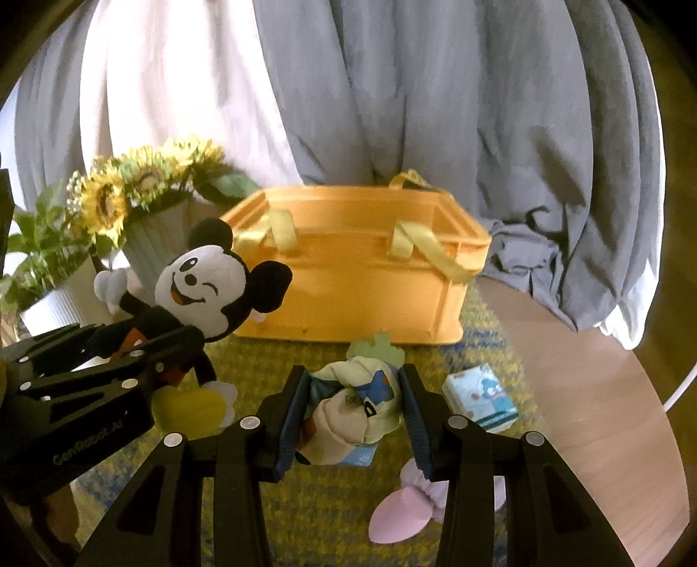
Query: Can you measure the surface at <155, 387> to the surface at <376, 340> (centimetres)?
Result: 20.8 cm
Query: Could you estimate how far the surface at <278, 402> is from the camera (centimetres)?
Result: 8.7 cm
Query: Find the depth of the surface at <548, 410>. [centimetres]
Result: 22.7 cm
